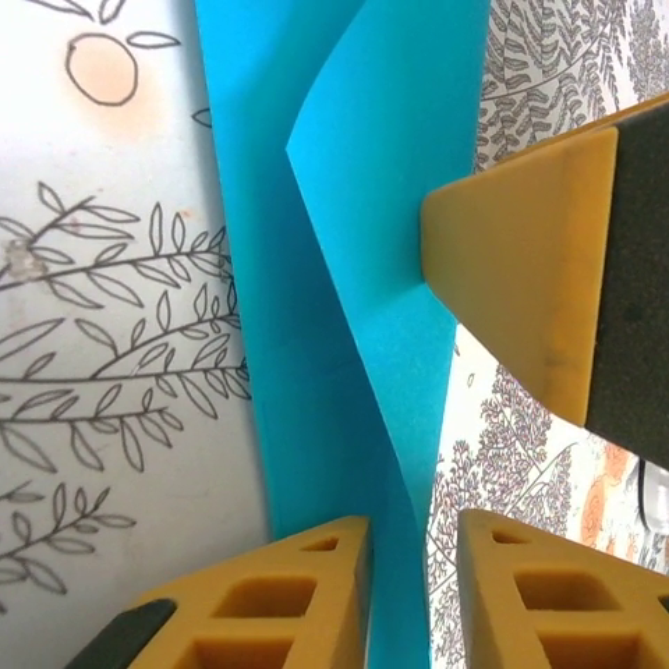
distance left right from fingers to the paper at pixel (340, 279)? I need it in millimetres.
12 millimetres left.
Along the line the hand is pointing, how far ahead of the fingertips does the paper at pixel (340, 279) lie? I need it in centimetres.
1.2 centimetres.
